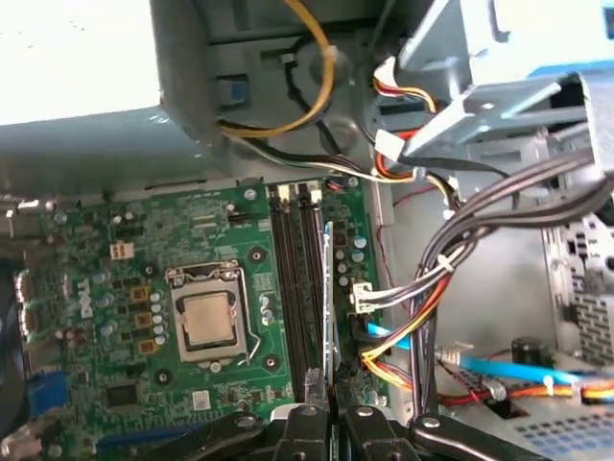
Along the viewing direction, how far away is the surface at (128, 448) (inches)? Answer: 9.7 in.
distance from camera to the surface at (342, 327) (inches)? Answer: 10.1 in.
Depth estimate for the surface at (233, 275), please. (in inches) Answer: 10.4 in.
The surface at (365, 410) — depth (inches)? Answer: 4.3 in.
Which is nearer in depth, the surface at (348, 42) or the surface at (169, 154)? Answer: The surface at (169, 154).
